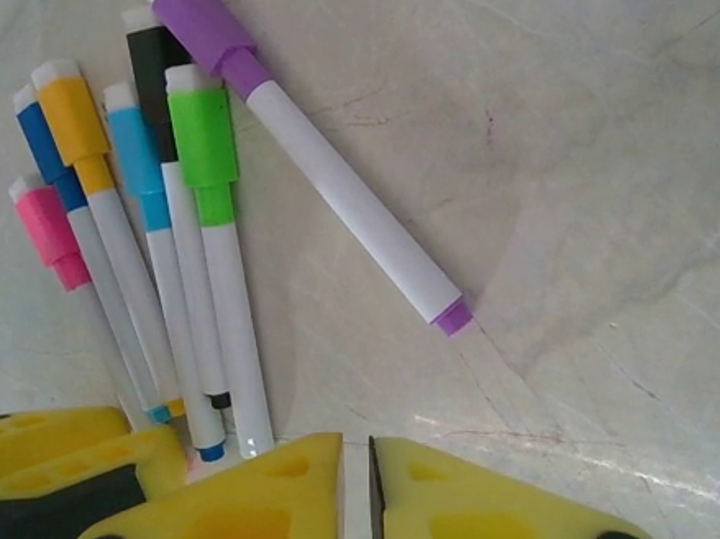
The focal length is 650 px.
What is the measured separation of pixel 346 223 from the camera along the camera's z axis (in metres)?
0.149

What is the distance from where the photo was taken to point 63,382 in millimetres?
244

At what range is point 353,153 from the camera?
0.151 meters

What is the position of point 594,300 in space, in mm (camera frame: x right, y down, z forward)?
(48, 6, 132)

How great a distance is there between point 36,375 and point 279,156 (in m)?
0.157

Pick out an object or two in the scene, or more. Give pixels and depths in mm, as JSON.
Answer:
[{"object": "table", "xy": [651, 76], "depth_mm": 115}]

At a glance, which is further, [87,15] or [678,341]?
[87,15]

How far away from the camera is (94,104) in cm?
19.2

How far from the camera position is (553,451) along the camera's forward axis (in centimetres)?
14.7

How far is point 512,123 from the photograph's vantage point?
0.130m

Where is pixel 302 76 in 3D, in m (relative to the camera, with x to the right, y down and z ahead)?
(-0.014, -0.047, 0.152)

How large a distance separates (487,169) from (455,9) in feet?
0.111

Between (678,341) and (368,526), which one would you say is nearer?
(678,341)

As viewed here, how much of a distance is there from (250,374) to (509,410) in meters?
0.072

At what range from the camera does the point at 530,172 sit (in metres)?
0.131

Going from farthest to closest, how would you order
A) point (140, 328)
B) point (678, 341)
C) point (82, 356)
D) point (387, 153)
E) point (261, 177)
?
point (82, 356) → point (140, 328) → point (261, 177) → point (387, 153) → point (678, 341)

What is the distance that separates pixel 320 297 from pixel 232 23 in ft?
0.235

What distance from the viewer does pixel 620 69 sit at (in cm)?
11.7
